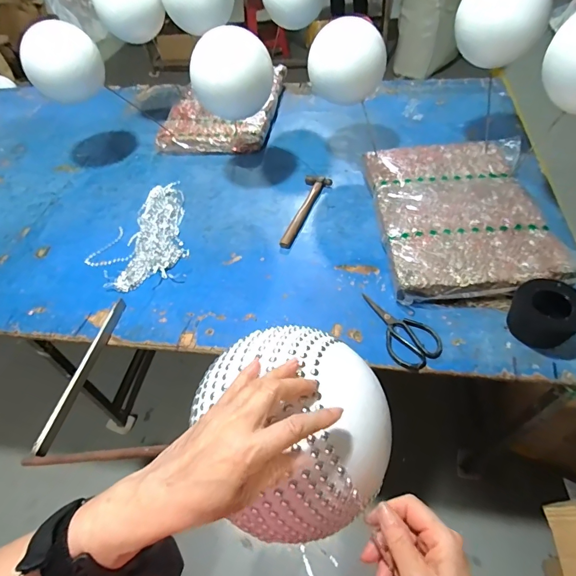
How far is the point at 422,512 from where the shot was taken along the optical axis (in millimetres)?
309

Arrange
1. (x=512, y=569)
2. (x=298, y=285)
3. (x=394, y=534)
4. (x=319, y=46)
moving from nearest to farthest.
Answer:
(x=394, y=534), (x=298, y=285), (x=319, y=46), (x=512, y=569)

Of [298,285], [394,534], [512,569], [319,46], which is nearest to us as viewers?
[394,534]

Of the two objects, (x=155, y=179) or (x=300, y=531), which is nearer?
(x=300, y=531)

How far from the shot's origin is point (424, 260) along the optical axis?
2.658 feet

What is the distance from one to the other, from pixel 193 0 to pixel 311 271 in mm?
833

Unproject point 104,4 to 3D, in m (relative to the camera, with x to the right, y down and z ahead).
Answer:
(-0.530, -0.818, 1.112)

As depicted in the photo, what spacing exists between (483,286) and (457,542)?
1.910ft

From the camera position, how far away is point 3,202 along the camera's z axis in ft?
3.884

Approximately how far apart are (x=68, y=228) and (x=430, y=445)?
1.332 metres

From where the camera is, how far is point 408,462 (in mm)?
1371

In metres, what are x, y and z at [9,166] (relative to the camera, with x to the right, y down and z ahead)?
(-0.978, -0.427, 1.356)

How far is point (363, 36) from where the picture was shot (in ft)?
3.050

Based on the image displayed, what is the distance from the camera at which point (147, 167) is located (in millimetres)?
1252

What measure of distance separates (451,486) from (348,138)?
3.888 feet

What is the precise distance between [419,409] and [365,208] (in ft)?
2.545

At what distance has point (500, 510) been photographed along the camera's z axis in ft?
3.853

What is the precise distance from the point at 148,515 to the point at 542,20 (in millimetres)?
1287

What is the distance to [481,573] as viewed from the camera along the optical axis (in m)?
1.114

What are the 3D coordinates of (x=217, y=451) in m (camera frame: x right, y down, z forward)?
(-0.048, 0.110, 0.260)

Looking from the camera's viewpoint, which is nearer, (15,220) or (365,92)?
(365,92)

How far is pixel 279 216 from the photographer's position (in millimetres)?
1028

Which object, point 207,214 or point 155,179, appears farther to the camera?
point 155,179
